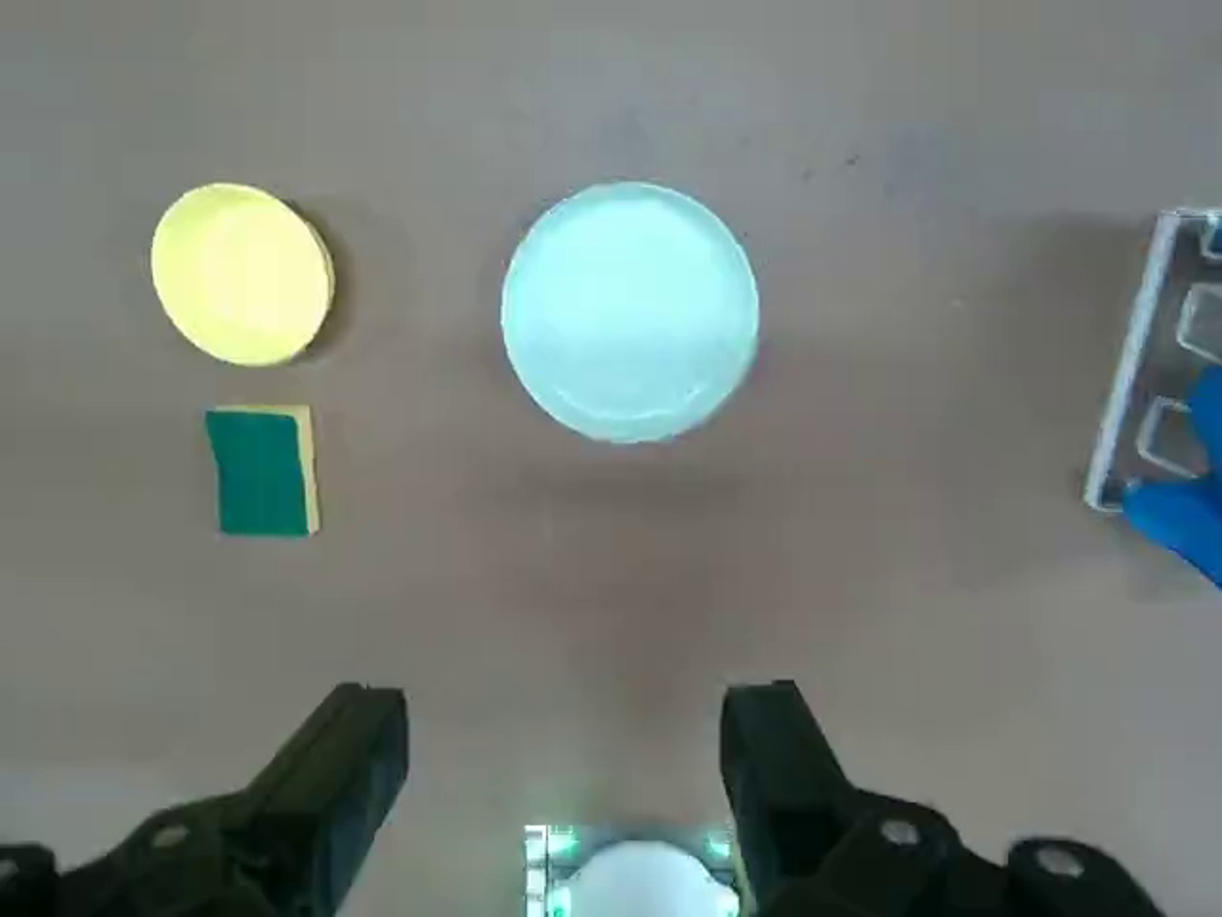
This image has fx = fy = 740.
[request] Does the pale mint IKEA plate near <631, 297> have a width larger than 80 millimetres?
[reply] Yep
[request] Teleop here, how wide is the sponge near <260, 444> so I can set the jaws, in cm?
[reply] 7.9 centimetres
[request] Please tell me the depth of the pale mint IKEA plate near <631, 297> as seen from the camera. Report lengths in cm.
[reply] 54.2 centimetres
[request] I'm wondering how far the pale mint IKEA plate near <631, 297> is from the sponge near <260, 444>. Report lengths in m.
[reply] 0.311 metres
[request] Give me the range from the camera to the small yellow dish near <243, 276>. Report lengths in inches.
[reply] 21.1 inches
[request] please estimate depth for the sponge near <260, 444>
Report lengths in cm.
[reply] 57.7 centimetres
